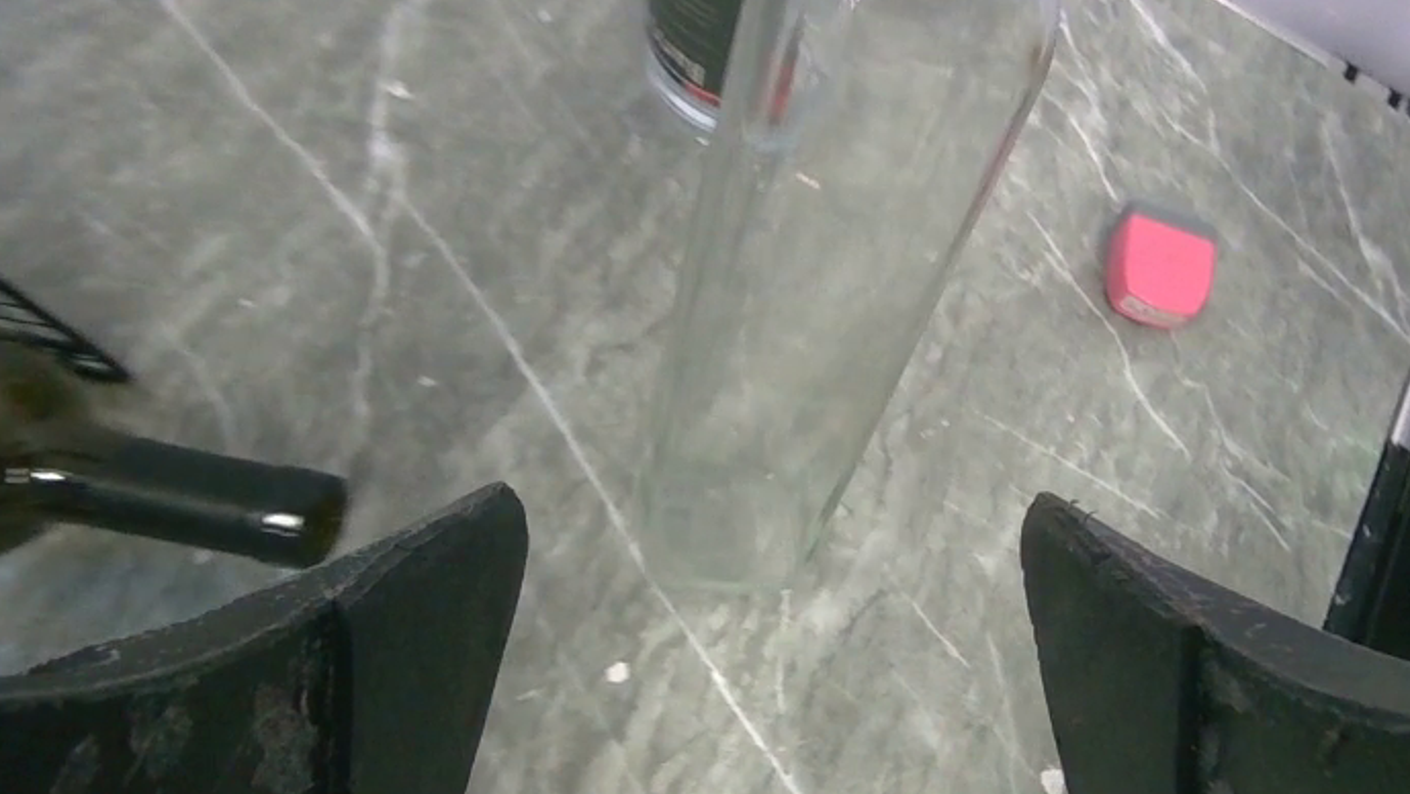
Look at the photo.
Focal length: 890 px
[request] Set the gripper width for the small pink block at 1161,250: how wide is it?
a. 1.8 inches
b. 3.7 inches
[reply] a
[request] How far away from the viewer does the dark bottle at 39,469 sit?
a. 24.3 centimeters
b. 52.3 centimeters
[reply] a
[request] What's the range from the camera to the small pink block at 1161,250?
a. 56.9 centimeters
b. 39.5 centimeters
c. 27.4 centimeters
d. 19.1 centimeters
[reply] b
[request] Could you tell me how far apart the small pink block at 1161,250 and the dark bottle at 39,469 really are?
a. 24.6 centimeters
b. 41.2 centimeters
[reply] b
